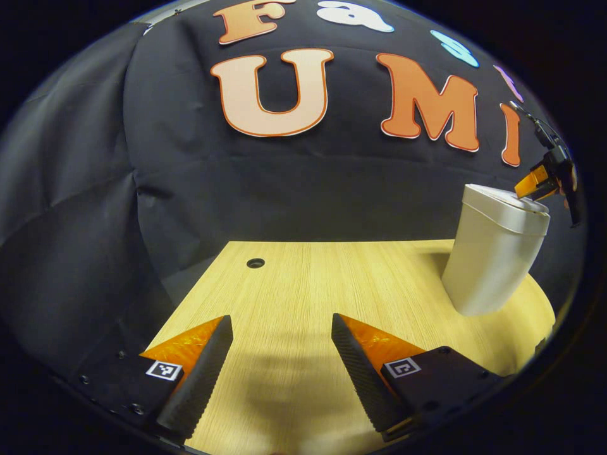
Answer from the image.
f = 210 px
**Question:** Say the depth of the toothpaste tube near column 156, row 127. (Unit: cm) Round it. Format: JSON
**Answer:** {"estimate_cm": null}

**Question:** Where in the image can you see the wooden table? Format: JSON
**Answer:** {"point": [319, 284]}

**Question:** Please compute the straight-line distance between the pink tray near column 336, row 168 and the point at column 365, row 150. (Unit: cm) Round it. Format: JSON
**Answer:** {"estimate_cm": null}

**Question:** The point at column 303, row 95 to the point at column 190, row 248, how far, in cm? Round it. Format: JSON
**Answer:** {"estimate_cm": 67}

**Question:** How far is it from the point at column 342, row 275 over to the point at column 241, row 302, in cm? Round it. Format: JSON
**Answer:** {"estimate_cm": 27}

